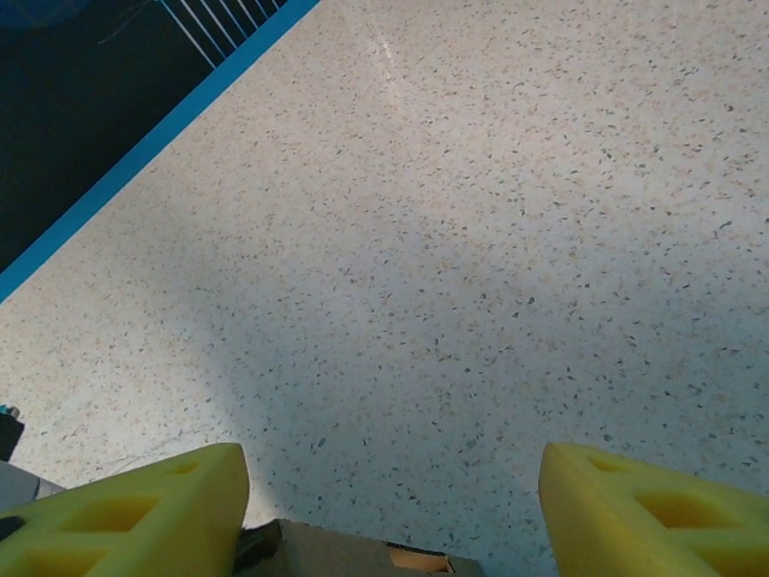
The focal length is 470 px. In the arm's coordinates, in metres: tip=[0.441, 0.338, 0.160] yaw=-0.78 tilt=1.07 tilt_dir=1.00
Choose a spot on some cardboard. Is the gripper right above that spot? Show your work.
Cardboard: pixel (284, 547)
Going straight down, the gripper lands at: (508, 536)
Error right in the picture ≈ -0.018 m
Error up in the picture ≈ -0.014 m
Picture right, in the arm's axes = (cos(yaw), sin(yaw)) = (cos(-0.78), sin(-0.78)) = (0.711, -0.703)
Picture up, in the arm's axes = (-sin(yaw), cos(yaw)) = (0.703, 0.711)
Move = error right × picture right + error up × picture up = -0.018 × (0.711, -0.703) + (-0.014) × (0.703, 0.711) = (-0.023, 0.003) m
Target = tip + move = (0.441, 0.338) + (-0.023, 0.003) = (0.418, 0.341) m
Length of the move = √((-0.023)² + 0.003²) = 0.023 m
Lined up (within 0.02 m)? 0.023 ≥ 0.02, so no
